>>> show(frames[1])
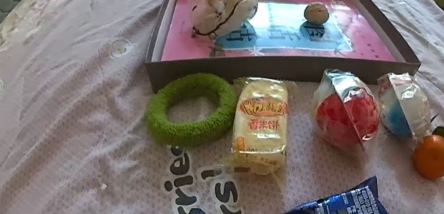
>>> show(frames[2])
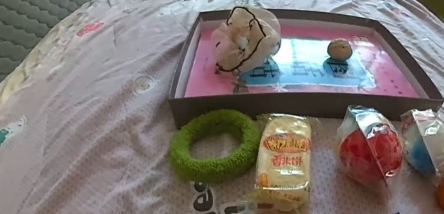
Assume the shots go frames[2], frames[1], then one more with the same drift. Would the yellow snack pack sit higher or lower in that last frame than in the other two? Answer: higher
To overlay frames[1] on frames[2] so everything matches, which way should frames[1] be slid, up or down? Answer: down
